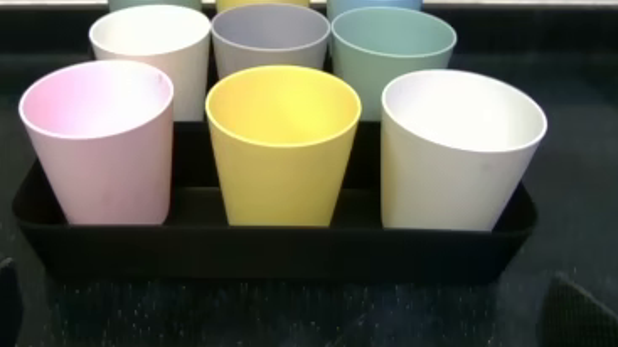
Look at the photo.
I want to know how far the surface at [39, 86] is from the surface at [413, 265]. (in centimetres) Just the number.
21.3
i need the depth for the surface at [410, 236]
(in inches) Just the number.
10.9
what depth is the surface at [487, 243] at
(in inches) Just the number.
11.1
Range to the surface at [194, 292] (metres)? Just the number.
0.286
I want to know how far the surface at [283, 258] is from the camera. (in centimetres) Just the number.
28.4
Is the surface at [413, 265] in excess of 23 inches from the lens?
nope
